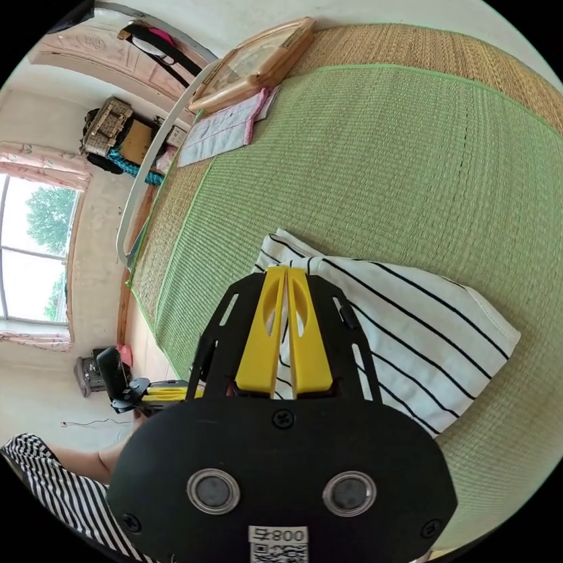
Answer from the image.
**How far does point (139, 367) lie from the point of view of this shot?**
103.4 in

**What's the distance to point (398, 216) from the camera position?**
8.2 in

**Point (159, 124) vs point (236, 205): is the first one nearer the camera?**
No

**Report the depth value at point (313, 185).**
11.2 in

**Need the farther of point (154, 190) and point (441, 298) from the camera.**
Point (154, 190)

